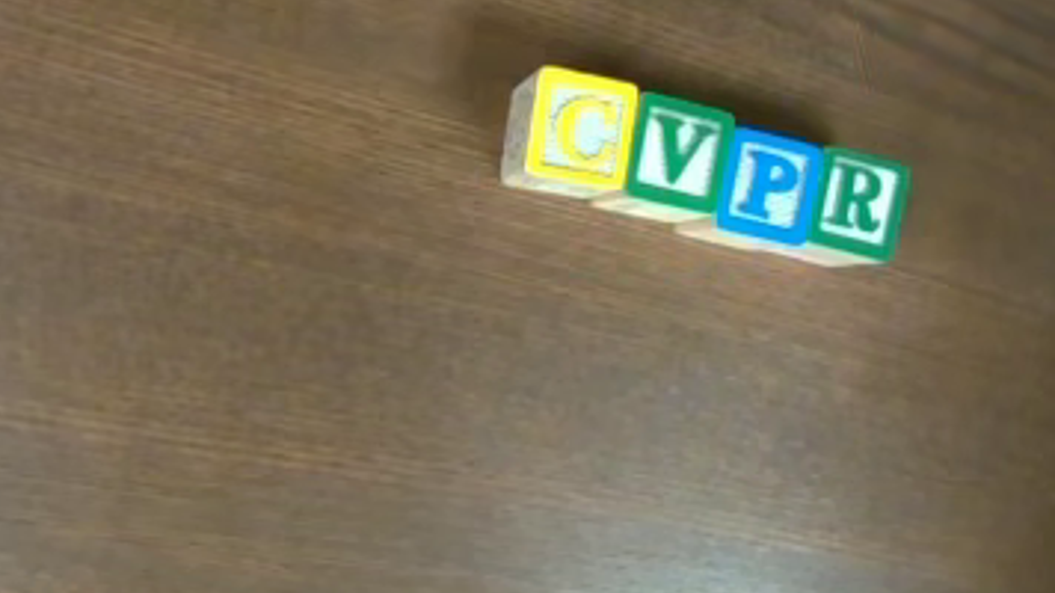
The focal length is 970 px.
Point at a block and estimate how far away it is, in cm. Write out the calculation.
Position in the image: (570, 111)
Opposite edges: (560, 194), (578, 71)
Size in the image = √((578 − 560)² + (194 − 71)²) = 124 px
Real size ≈ 3.4 cm
Depth = focal length × real size ÷ size in the image = 970 × 3.4 ÷ 124 = 26.6 cm
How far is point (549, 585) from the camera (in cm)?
32.2
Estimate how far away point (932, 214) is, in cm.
33.2
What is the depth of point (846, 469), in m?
0.340
